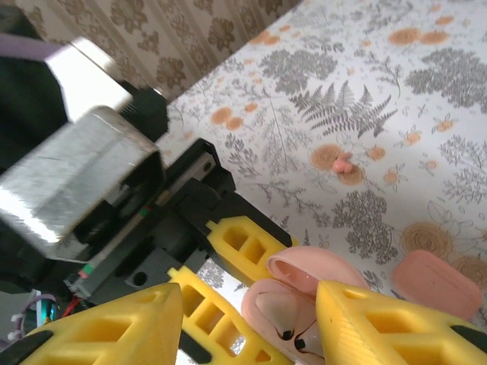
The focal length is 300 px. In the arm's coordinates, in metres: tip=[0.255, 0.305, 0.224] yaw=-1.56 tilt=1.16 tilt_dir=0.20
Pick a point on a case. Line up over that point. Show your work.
Case: at (258, 302)
Going straight down, the gripper lands at: (277, 317)
Error right in the picture ≈ -0.006 m
Error up in the picture ≈ 0.005 m
Picture right, in the arm's axes = (cos(yaw), sin(yaw)) = (cos(-1.56), sin(-1.56)) = (0.011, -1.000)
Picture up, in the arm's axes = (-sin(yaw), cos(yaw)) = (1.000, 0.011)
Move = error right · picture right + error up · picture up = -0.006 · (0.011, -1.000) + 0.005 · (1.000, 0.011) = (0.005, 0.006) m
Target = tip + move = (0.255, 0.305) + (0.005, 0.006) = (0.260, 0.311) m
Distance to move = √(0.005² + 0.006²) = 0.008 m
Lined up already (within 0.02 m)? 0.008 < 0.02, so yes
